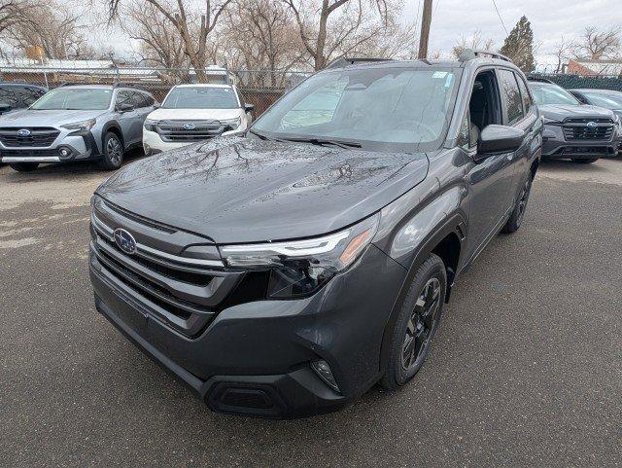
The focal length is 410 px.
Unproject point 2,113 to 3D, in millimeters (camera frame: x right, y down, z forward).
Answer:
(-7246, -2830, 9516)

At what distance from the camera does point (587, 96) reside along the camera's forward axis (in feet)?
36.2

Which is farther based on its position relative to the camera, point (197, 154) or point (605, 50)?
point (605, 50)

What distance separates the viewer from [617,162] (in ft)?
32.7

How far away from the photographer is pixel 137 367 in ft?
8.07

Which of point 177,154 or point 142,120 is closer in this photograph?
point 177,154

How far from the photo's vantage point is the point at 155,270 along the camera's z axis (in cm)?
172

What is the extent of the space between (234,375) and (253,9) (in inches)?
964

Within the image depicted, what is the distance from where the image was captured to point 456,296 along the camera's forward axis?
3.39 meters

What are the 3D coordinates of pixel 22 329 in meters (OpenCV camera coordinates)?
(-2.02, 0.67, 2.84)

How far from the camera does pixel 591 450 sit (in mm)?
1946

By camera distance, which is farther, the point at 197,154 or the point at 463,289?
the point at 463,289

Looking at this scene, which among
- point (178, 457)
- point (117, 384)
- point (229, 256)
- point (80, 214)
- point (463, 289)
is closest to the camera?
point (229, 256)

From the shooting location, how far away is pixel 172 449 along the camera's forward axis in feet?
6.37

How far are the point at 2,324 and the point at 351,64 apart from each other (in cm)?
336

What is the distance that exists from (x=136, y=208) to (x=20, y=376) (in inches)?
57.7

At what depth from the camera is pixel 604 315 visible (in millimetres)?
3121

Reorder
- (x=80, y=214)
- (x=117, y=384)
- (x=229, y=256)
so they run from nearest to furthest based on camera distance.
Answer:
1. (x=229, y=256)
2. (x=117, y=384)
3. (x=80, y=214)

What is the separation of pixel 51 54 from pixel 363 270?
1979 inches

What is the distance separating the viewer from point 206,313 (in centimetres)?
157

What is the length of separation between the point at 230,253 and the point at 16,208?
568 cm

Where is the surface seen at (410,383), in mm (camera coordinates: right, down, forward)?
(582, 875, 2369)

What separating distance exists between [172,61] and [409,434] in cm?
3538
